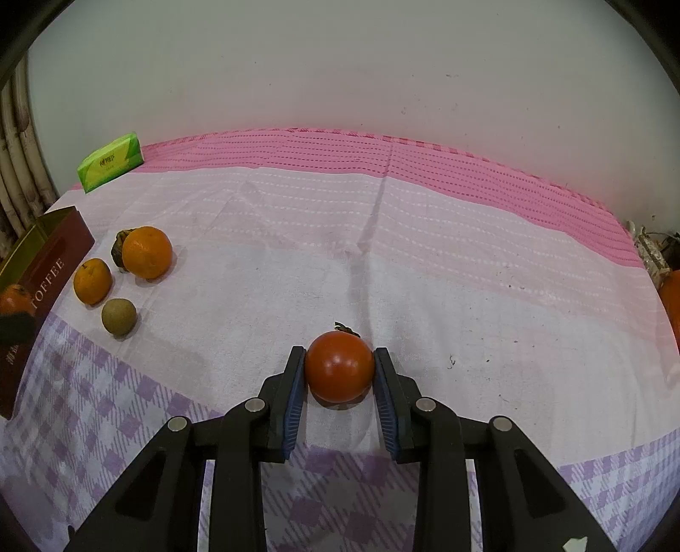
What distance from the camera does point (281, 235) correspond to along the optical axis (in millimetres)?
188

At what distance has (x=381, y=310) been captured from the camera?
0.144 m

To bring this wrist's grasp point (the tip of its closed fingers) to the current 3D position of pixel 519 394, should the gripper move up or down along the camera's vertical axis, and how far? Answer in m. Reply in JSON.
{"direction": "down", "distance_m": 0.023}

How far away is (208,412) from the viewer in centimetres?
10.5

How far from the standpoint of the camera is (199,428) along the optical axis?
0.062 m

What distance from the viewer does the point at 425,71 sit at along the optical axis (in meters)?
0.258

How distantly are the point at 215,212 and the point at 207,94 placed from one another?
0.326 metres

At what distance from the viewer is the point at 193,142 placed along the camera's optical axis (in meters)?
0.358

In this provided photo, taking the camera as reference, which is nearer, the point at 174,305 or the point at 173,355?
the point at 173,355

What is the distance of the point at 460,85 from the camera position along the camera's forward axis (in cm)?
25.9

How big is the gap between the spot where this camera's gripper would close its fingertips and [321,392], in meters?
0.032

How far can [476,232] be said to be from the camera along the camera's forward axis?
202mm

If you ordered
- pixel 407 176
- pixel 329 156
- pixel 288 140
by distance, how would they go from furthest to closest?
pixel 288 140
pixel 329 156
pixel 407 176

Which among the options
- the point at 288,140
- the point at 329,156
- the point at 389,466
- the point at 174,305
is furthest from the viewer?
the point at 288,140

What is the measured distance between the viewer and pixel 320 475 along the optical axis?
0.091 meters

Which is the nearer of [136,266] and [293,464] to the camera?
[293,464]

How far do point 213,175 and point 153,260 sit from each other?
0.547 ft

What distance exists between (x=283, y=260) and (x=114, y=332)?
0.408ft

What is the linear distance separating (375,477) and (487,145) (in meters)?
0.431

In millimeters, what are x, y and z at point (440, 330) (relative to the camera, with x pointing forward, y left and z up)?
(138, -57, -24)

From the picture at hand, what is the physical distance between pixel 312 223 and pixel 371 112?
10.15 inches

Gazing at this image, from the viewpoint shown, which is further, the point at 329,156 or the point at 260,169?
the point at 329,156

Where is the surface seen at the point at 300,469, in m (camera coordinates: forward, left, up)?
(0.092, 0.016, -0.078)

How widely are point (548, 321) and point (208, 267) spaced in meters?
0.246

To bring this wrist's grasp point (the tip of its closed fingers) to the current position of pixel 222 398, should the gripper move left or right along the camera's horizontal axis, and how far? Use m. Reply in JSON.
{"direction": "left", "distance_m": 0.058}

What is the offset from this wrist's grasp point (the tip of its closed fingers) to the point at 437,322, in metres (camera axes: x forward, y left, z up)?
(0.012, -0.055, 0.017)

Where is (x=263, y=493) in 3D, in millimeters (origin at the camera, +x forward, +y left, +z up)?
(83, 32, -88)
